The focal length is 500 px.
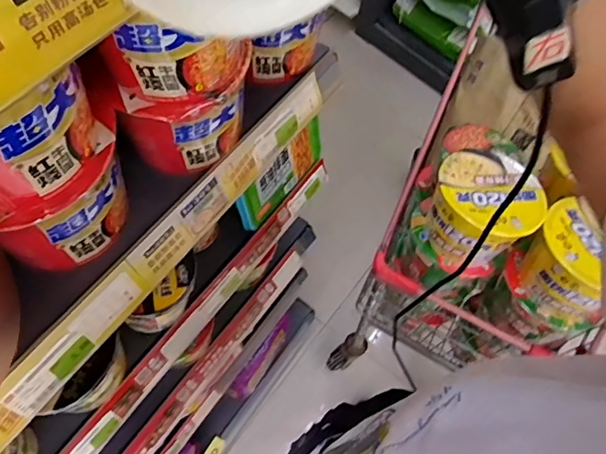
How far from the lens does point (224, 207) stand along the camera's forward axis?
0.53 meters

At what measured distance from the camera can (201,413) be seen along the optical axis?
3.397 feet

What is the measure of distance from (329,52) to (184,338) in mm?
418

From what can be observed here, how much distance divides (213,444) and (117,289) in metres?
0.88

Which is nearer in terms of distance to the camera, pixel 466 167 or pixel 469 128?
pixel 466 167

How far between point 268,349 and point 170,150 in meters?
0.82

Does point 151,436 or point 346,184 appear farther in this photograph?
point 346,184

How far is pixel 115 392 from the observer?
615 mm

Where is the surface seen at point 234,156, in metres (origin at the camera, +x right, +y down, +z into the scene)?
(-0.072, -0.074, 0.520)

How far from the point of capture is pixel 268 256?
3.001 ft

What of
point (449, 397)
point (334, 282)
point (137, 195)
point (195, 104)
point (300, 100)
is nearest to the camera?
point (449, 397)

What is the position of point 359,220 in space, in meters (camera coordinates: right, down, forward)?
(0.211, -0.025, 1.837)

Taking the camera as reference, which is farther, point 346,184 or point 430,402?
point 346,184

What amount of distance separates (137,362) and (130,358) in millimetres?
13

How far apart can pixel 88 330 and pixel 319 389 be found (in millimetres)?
1086

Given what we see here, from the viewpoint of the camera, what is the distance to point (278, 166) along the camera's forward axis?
69.6 centimetres

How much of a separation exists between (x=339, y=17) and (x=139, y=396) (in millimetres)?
1706

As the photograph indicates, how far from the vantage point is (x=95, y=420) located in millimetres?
600

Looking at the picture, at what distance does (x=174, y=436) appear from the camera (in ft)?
3.21

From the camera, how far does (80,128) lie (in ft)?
1.14

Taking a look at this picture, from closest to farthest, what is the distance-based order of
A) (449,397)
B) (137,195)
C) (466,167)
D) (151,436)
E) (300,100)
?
1. (449,397)
2. (137,195)
3. (300,100)
4. (466,167)
5. (151,436)

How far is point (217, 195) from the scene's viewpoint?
51.4 cm

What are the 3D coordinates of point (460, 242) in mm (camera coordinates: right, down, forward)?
(212, 21, 667)
